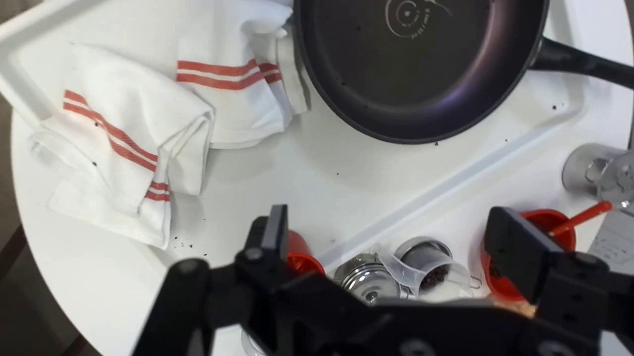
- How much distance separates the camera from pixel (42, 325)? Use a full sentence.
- The camera is separated from pixel (42, 325) by 117.0 centimetres.
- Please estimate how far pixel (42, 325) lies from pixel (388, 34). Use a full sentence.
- Pixel (42, 325) and pixel (388, 34) are 137.0 centimetres apart.
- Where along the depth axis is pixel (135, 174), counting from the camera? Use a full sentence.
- In camera coordinates, pixel (135, 174) has a depth of 39.0 centimetres.
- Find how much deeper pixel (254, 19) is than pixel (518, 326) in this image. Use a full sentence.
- With pixel (518, 326) set to zero depth, pixel (254, 19) sits at 27.2 centimetres.
